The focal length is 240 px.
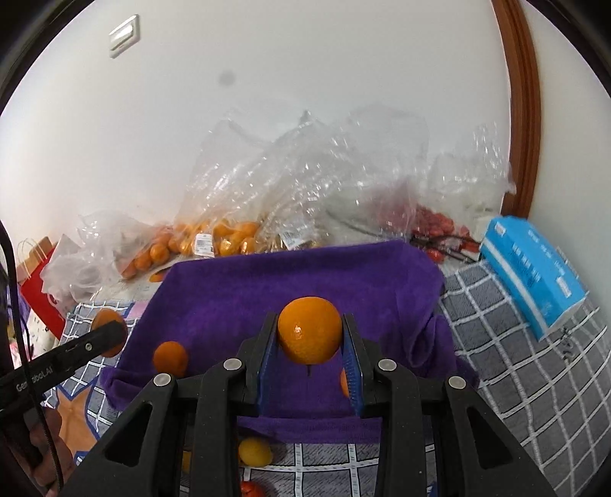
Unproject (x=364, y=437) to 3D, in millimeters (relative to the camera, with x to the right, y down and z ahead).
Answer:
(40, 127, 132)

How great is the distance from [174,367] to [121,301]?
0.24 metres

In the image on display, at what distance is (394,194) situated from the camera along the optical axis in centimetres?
25.9

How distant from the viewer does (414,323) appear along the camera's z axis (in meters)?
0.20

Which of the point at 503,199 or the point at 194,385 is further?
the point at 503,199

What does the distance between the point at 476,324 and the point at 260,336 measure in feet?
0.74

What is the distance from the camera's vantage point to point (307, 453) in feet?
0.46

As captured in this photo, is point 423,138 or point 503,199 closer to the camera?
point 423,138

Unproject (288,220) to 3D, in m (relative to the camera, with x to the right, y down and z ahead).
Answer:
(-0.030, -0.055, 0.324)

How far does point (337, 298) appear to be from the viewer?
0.867 ft

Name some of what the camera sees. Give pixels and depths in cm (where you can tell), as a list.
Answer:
- smoother mandarin (309, 331): 9.9 cm
- plain white wall (267, 95): 31.8 cm
- blue tissue box (535, 275)
- red paper bag (38, 286)

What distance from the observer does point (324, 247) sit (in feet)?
0.96

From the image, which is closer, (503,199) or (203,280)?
(203,280)

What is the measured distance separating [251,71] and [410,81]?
0.27 m

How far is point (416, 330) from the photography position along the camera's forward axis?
186 mm

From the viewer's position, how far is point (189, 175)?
1.295ft

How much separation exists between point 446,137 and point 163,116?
0.53 metres

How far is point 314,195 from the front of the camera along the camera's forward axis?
29.6 centimetres
